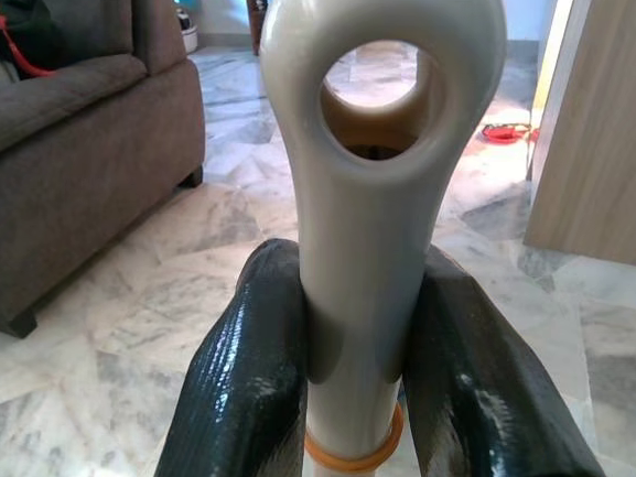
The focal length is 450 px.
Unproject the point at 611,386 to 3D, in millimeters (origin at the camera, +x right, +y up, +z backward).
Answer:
(628, -317, -950)

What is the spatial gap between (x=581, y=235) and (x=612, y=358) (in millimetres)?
375

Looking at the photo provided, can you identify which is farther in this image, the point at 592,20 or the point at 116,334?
the point at 116,334

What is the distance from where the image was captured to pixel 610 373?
97.1 centimetres

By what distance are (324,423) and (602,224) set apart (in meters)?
1.35

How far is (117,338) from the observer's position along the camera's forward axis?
1.13m

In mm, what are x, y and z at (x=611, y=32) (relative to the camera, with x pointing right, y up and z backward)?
(639, 449, -949)

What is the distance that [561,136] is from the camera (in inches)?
43.62

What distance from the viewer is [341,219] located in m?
0.06

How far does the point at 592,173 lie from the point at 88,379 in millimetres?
1344

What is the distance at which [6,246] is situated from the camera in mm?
978

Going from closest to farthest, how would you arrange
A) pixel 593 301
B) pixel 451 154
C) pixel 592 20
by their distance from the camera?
1. pixel 451 154
2. pixel 592 20
3. pixel 593 301

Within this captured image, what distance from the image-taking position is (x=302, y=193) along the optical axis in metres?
0.07

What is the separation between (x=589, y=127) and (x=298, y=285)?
4.046ft

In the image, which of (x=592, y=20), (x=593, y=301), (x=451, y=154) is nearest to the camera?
(x=451, y=154)

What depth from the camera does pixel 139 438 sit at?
0.92m

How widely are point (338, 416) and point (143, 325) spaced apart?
3.855ft

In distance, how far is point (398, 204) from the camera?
0.203 ft

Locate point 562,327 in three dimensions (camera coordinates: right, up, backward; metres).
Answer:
(0.592, -0.215, -1.072)

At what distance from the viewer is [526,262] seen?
1.26 metres

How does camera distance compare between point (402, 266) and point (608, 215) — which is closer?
point (402, 266)

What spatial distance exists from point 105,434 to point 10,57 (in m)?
0.94

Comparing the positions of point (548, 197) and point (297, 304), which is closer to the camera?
point (297, 304)
